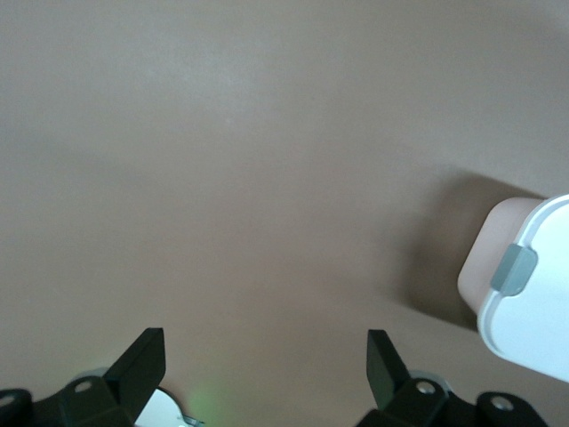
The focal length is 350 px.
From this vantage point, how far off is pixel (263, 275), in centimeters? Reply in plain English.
The camera is separated from pixel (263, 275) by 61.2 cm.
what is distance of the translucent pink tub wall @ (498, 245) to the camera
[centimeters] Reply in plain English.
The camera sees the translucent pink tub wall @ (498, 245) at a depth of 48.7 cm.
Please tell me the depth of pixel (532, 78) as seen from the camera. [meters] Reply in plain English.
The depth of pixel (532, 78) is 0.531 m.
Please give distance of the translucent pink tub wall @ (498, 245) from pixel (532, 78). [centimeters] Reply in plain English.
Measured point to point, the translucent pink tub wall @ (498, 245) and pixel (532, 78) are 27.1 cm apart.
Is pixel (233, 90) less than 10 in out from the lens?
no
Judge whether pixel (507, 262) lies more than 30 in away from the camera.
no
